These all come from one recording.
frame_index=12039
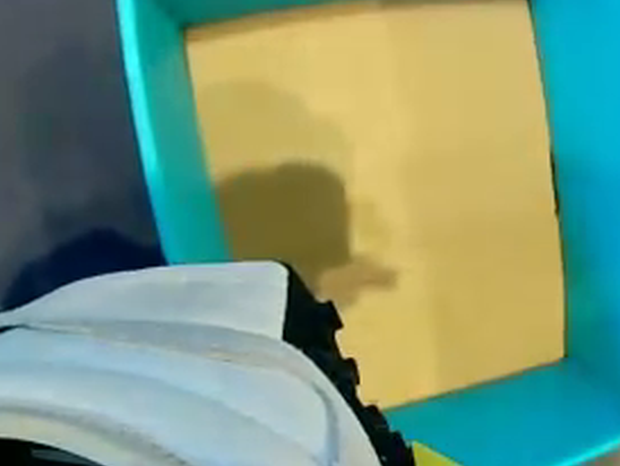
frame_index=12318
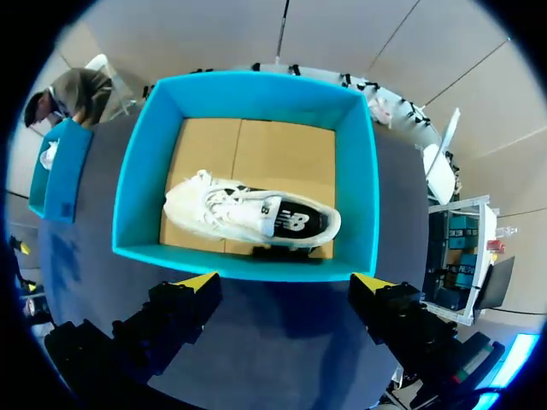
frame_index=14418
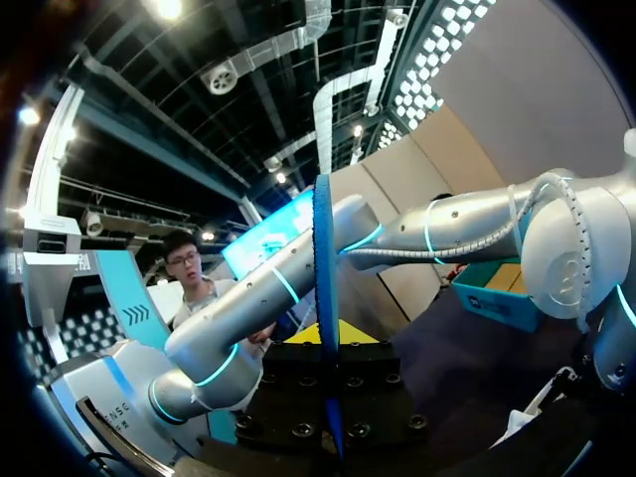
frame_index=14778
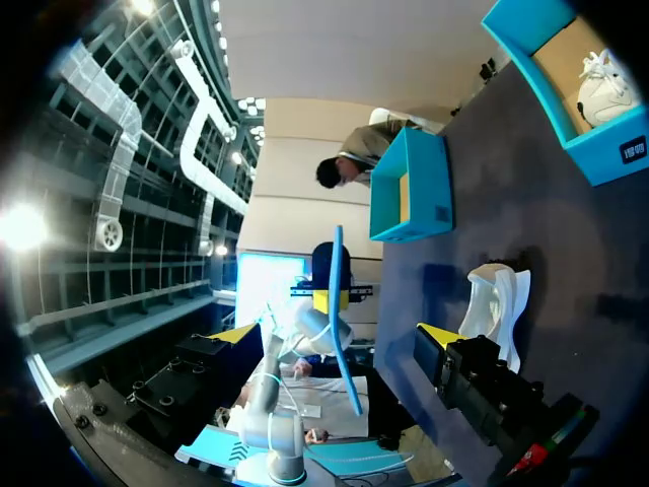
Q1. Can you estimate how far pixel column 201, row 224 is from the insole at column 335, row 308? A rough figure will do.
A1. approximately 595 centimeters

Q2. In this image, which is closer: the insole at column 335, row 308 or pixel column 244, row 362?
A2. pixel column 244, row 362

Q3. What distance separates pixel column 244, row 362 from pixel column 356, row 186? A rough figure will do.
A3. approximately 249 centimeters

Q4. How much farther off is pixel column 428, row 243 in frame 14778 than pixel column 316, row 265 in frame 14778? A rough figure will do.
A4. approximately 29 centimeters

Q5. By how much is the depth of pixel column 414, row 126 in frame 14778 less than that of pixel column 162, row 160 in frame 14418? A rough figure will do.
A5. 199 centimeters

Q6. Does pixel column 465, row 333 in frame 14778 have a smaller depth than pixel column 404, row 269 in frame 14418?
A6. yes

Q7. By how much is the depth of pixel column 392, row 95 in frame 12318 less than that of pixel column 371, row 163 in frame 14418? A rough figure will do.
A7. 76 centimeters

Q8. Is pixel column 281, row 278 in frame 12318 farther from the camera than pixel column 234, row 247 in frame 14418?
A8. no

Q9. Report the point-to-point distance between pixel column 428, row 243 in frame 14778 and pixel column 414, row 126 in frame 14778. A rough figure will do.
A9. approximately 112 centimeters

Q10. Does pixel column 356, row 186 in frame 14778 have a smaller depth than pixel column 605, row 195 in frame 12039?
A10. no

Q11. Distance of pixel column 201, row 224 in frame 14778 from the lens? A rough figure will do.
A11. approximately 484 centimeters

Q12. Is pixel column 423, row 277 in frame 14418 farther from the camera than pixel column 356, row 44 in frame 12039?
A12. yes

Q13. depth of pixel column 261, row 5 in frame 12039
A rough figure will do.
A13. approximately 32 centimeters

